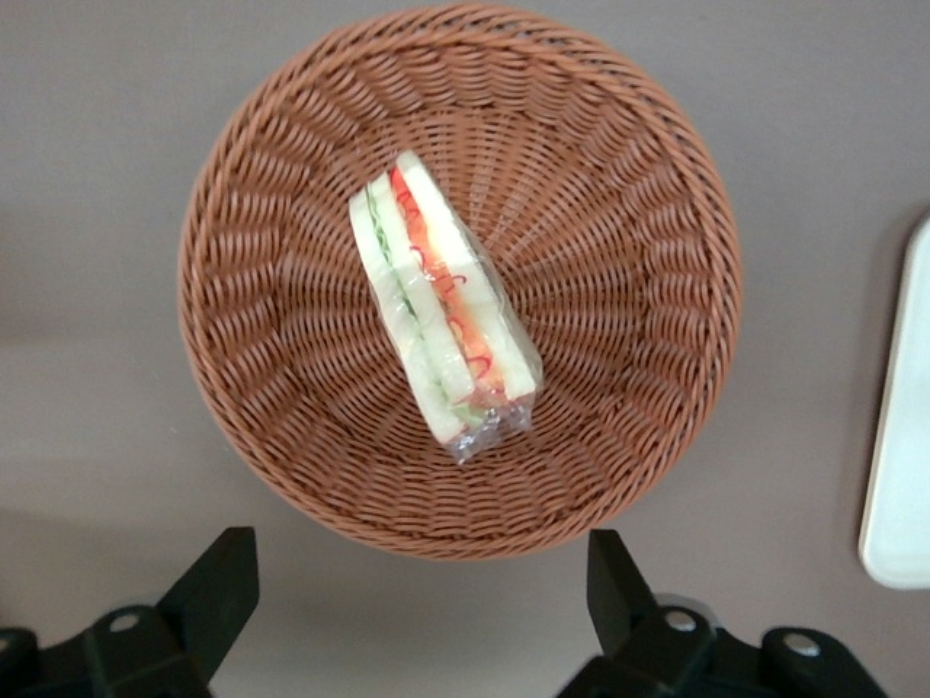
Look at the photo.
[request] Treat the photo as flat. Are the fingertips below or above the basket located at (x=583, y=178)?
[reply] The fingertips appear below the basket located at (x=583, y=178) in the photo.
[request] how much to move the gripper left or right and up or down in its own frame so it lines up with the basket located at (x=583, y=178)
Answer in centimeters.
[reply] Shift 7.6 centimeters right and 12.4 centimeters up.
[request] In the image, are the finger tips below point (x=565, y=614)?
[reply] No.
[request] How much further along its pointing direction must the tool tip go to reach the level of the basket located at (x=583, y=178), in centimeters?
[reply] 16.9 centimeters.
